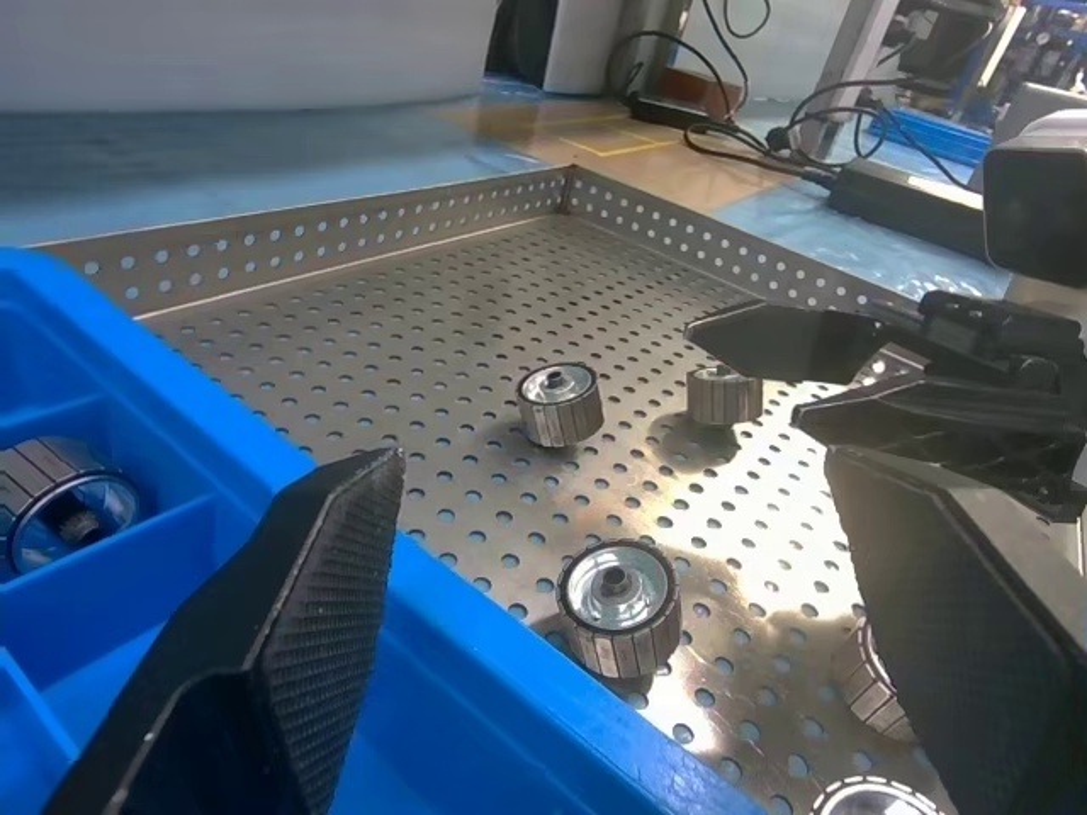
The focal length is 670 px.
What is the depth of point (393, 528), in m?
0.100
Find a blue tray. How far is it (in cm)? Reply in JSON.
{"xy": [481, 720], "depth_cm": 12.5}
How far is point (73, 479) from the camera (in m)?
0.170
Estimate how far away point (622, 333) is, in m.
0.394
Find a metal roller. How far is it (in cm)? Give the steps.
Location: (620, 586)
Opposite edges: (612, 543), (627, 678)
Size in pixels = √((627 - 612)² + (678 - 543)²) = 136 px
Actual size ≈ 3.9 cm
Distance from the camera = focal length × actual size / size in pixels = 670 × 3.9 / 136 = 19.2 cm
